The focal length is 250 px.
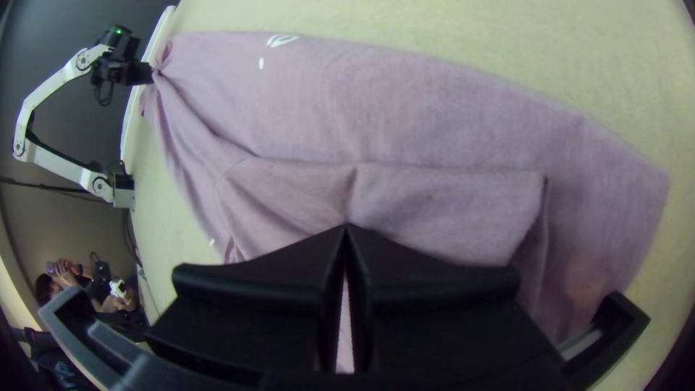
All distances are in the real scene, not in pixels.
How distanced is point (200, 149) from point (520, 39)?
22.8 centimetres

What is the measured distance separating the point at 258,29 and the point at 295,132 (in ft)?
0.397

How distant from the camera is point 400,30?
0.110 meters

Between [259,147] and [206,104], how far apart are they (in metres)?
0.096

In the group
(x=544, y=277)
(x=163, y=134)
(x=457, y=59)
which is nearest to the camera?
(x=544, y=277)

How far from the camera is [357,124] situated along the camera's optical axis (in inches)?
4.13

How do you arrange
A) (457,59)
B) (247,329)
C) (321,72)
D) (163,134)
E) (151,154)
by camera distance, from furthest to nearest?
(151,154), (163,134), (321,72), (457,59), (247,329)

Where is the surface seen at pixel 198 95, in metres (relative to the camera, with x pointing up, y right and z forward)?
(0.069, -0.145, 0.203)

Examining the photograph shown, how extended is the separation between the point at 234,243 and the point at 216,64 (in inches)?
6.26

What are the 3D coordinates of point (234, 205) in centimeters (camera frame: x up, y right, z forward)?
(-2.6, -7.4, 14.9)

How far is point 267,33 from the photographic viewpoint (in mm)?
166

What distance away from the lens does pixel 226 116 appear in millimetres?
167

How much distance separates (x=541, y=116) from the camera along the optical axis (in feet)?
0.224

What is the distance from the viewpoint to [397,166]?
94 millimetres

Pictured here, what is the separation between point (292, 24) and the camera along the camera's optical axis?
0.155m

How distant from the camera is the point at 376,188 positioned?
9.6cm

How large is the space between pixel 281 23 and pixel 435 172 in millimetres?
157

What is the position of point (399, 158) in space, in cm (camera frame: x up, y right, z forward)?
(0.3, 2.0, 9.5)

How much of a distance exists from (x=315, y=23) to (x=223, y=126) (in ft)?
0.327

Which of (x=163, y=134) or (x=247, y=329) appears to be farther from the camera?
(x=163, y=134)

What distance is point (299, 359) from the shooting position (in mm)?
27

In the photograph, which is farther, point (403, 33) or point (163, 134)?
point (163, 134)

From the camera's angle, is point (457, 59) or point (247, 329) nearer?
point (247, 329)
